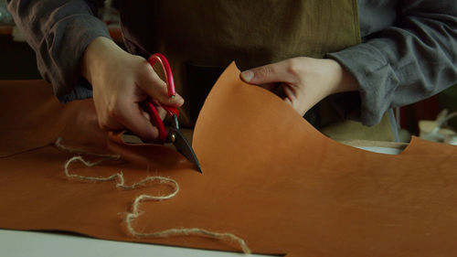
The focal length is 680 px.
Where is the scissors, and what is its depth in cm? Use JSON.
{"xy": [172, 112], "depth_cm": 97.6}
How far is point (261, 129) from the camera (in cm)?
98.0
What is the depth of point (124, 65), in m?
0.992
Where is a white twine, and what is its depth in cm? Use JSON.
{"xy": [144, 198], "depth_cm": 84.5}
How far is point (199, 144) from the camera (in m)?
0.952
